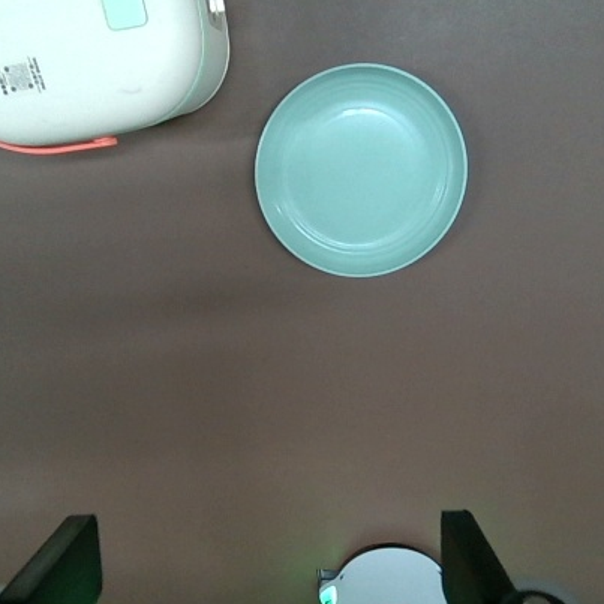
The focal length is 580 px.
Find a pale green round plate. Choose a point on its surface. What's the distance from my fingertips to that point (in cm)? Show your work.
Where the fingertips would meet: at (276, 505), depth: about 15.5 cm
Pale green round plate: at (360, 159), depth: about 55.2 cm
Ahead = object depth - fingertip depth = 55.2 - 15.5 = 39.7 cm
Right of the fingertips: about 5.6 cm
Down from the fingertips: about -19.4 cm
Straight-line distance = sqrt(ahead^2 + right^2 + down^2) = sqrt(39.7^2 + 5.6^2 + (-19.4)^2) = 44.5 cm
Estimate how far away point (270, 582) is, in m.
0.74
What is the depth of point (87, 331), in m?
0.64
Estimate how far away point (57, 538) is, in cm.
12.4
